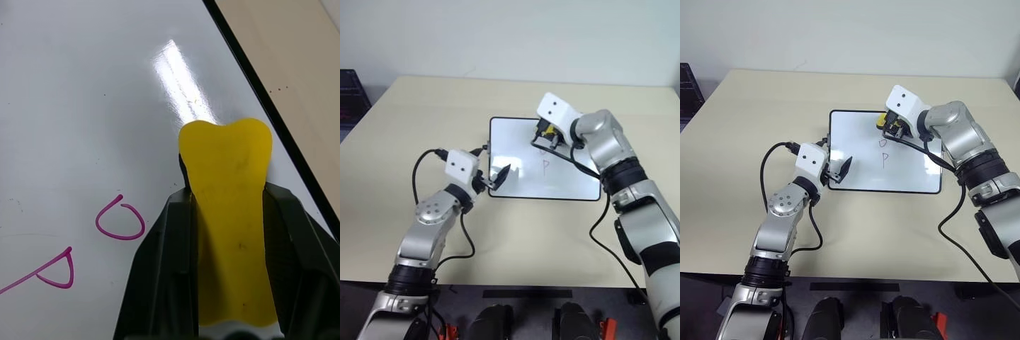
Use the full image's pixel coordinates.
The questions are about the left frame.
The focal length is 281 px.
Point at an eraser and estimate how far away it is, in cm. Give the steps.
Pixel: (227, 213)
Edge pixels: (225, 125), (230, 320)
Apparent size = √((230 - 225)² + (320 - 125)²) = 195 px
True size ≈ 6.4 cm
Depth = focal length × true size / apparent size = 281 × 6.4 / 195 = 9.2 cm
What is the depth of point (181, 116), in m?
0.123
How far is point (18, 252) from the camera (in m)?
0.121
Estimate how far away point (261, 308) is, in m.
0.091
